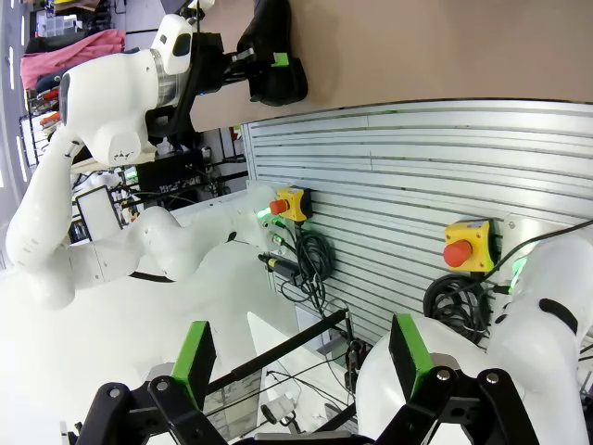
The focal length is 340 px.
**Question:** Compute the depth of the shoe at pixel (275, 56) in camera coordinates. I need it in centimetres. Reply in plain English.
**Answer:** The camera sees the shoe at pixel (275, 56) at a depth of 50.7 centimetres.

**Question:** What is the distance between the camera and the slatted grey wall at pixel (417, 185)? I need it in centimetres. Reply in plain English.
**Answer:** The estimated depth of the slatted grey wall at pixel (417, 185) from the camera is 61.5 centimetres.

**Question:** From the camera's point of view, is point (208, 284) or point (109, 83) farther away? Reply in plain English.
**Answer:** Between point (109, 83) and point (208, 284), the greater distance from the camera belongs to point (208, 284).

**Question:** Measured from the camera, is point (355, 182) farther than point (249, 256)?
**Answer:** no

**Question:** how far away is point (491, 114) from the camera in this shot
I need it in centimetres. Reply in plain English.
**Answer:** Point (491, 114) appears at a camera distance of 44.9 centimetres.

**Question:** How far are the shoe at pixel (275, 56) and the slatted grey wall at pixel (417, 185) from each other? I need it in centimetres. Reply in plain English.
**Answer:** Measured in 3D, the distance from the shoe at pixel (275, 56) to the slatted grey wall at pixel (417, 185) is 35.2 centimetres.

